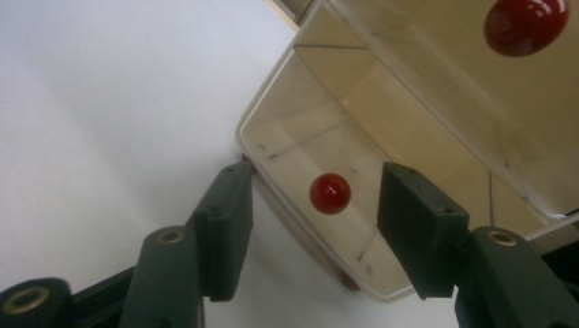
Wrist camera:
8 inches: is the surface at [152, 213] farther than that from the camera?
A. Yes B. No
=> B. No
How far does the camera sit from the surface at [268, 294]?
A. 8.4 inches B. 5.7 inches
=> B. 5.7 inches
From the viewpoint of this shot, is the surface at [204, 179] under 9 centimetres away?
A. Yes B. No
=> B. No
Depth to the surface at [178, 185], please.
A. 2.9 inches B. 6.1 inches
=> B. 6.1 inches
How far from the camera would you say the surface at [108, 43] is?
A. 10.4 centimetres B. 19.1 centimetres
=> B. 19.1 centimetres
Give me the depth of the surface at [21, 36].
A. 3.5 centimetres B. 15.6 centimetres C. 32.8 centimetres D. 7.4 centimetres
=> B. 15.6 centimetres
